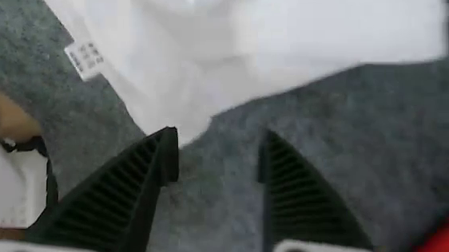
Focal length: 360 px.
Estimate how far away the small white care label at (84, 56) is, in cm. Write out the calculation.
Physical span ≈ 1.8 cm
Endpoints: (76, 42), (96, 75)
Span in pixels = √((96 − 76)² + (75 − 42)²) = 39 px
Distance from the camera = focal length × physical span ÷ span in pixels = 360 × 1.8 ÷ 39 = 16.6 cm
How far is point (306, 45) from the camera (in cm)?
14.2
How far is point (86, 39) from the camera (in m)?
0.164
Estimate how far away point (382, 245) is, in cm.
18.7
